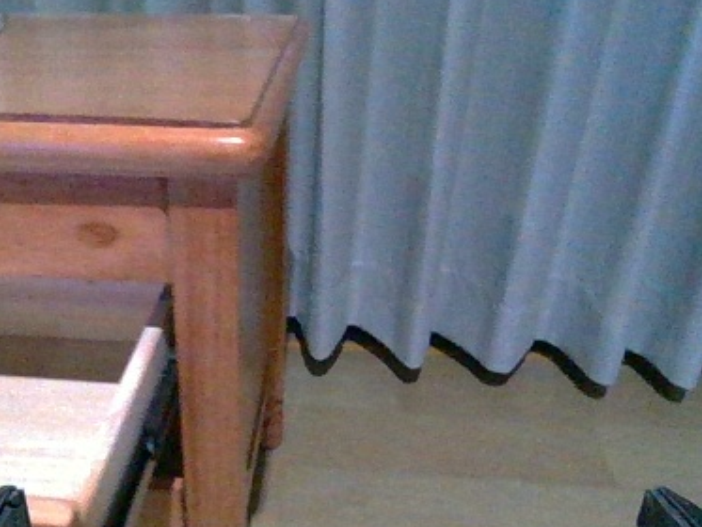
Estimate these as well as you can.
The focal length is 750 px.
1. Tell me the distance between the spot at x=657, y=467 and the spot at x=625, y=398.
A. 15.7 cm
B. 22.0 cm
A
2. Tell me the distance from the viewpoint to the spot at x=625, y=398.
A. 110.0 cm
B. 232.5 cm
A
3. Please identify which of the spot at x=657, y=467 and the spot at x=96, y=183 is nearest the camera.
A. the spot at x=657, y=467
B. the spot at x=96, y=183
B
4. Please report how much more distance separates the camera from the spot at x=659, y=12 than from the spot at x=219, y=426.
A. 48.2 cm
B. 100.4 cm
A
5. Which has the larger distance to the camera, the spot at x=345, y=217 or the spot at x=130, y=262?
A. the spot at x=130, y=262
B. the spot at x=345, y=217
B
6. Distance of the spot at x=96, y=183 relative to the spot at x=130, y=262?
A. 4.5 cm
B. 8.7 cm
C. 16.7 cm
D. 32.1 cm
A
